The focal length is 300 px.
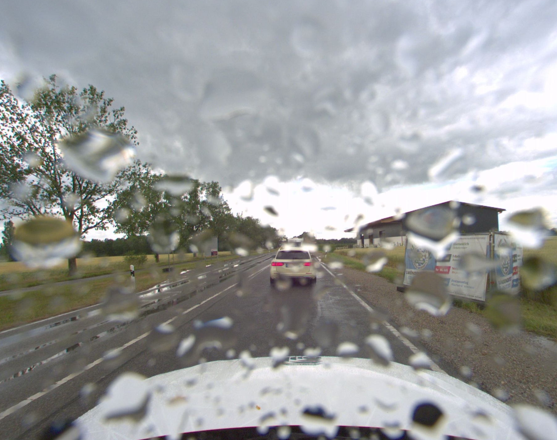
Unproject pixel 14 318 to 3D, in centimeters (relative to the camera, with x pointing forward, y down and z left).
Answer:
(788, 252, 673)

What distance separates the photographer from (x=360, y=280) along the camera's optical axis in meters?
12.9

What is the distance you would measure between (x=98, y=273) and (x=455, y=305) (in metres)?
24.9

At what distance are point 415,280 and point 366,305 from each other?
11.4 feet

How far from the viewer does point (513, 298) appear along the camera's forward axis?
8144 mm

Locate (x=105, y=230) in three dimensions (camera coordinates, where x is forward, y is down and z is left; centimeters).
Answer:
(2714, 99, 1504)

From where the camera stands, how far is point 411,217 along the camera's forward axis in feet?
223

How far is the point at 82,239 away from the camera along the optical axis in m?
23.8

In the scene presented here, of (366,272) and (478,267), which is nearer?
(478,267)

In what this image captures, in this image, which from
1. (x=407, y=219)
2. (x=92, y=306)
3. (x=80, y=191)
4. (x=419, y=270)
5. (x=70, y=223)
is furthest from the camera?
(x=407, y=219)

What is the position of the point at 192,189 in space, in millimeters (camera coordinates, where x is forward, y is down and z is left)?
(48293, -4622, 13308)

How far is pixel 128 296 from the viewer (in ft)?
34.9

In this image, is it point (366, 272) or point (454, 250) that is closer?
point (454, 250)

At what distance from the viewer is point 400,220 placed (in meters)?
69.6

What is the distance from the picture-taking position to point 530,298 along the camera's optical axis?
822cm

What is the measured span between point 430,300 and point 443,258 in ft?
4.26

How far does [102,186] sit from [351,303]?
66.9ft

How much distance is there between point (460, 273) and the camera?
26.2 feet

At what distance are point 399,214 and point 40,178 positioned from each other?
63.9m

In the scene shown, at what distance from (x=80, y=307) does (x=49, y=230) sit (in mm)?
17566

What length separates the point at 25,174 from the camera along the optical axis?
1803cm

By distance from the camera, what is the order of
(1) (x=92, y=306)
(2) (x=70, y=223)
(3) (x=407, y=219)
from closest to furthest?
(1) (x=92, y=306) → (2) (x=70, y=223) → (3) (x=407, y=219)
